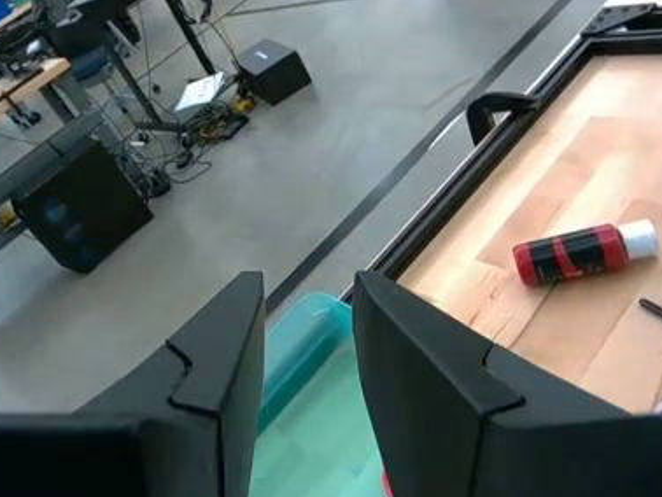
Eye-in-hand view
The fingertips would draw level with the red bottle after a forward move of 29 centimetres.
Measured along the approach axis, the fingertips are short of the white cap by 29 centimetres.
The side of the gripper that the white cap is on is the right.
To line up with the red bottle, the gripper must shift right.
